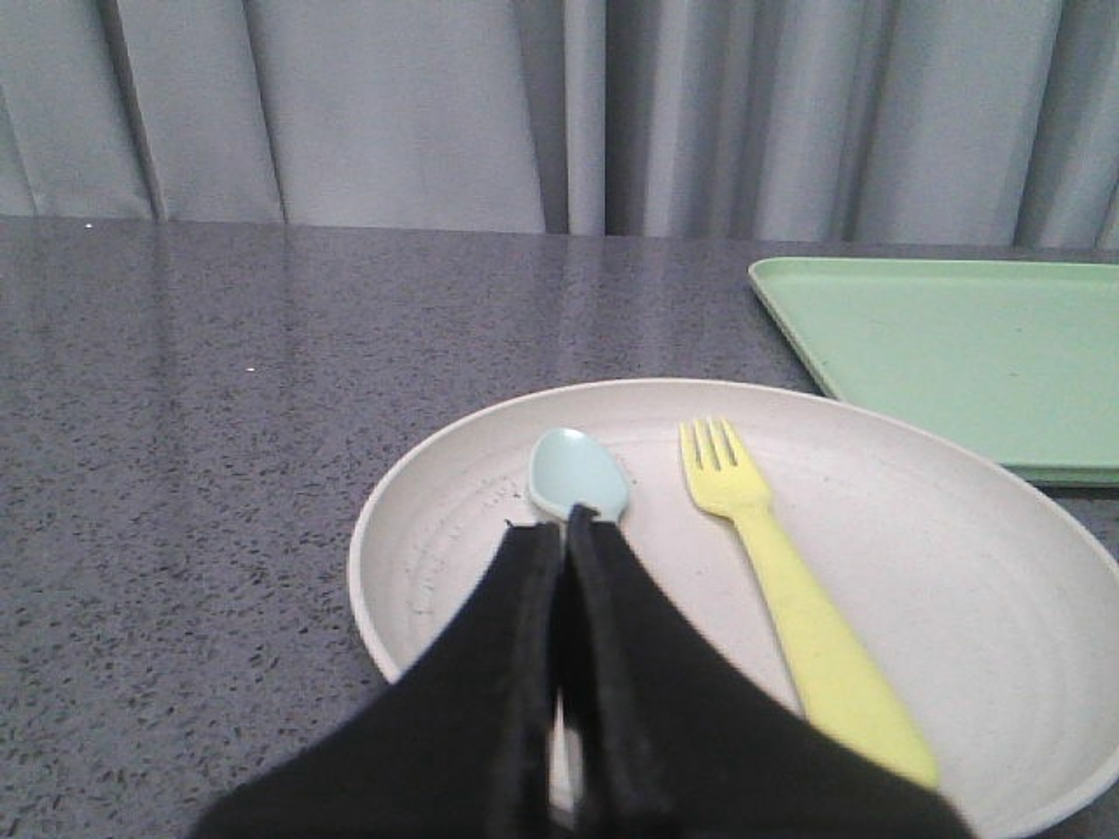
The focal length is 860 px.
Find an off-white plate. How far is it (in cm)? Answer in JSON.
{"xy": [979, 579], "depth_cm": 25.4}
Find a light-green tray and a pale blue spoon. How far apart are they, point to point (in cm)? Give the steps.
Light-green tray: at (962, 350), depth ≈ 43.1 cm
Pale blue spoon: at (577, 474), depth ≈ 29.2 cm
Gap in the image plane ≈ 20.0 cm
Depth gap = 43.1 − 29.2 = 13.9 cm
Total distance = √(gap in the image plane² + depth gap²) = √(20.0² + 13.9²) = 24.4 cm
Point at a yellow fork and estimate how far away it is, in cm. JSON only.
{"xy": [787, 603], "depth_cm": 23.7}
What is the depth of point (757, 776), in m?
0.062
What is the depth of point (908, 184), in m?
0.647
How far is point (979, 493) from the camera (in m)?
0.272
